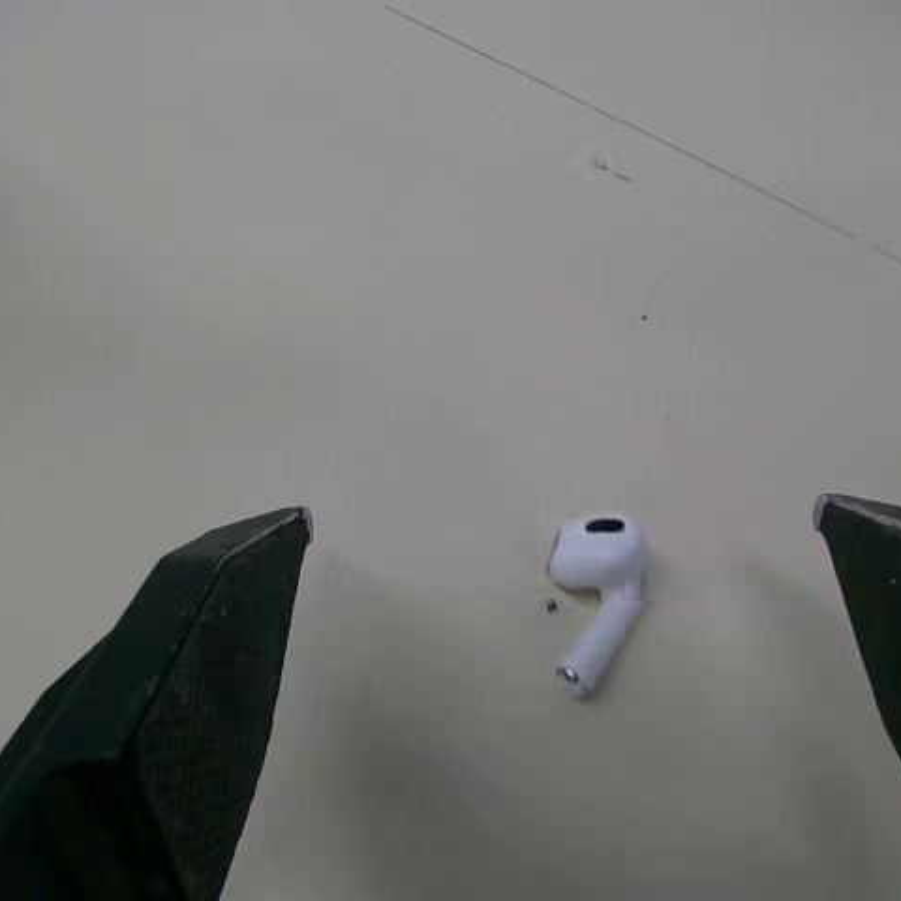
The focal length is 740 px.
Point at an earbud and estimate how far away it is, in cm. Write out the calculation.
Position in the image: (597, 584)
Endpoints: (596, 515), (596, 687)
Size in pixels = 687 - 515 = 172 px
Physical size ≈ 3.1 cm
Depth = focal length · physical size / size in pixels = 740 · 3.1 / 172 = 13.3 cm
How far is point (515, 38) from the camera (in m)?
0.248
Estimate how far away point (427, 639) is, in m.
0.126
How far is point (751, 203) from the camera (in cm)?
21.5
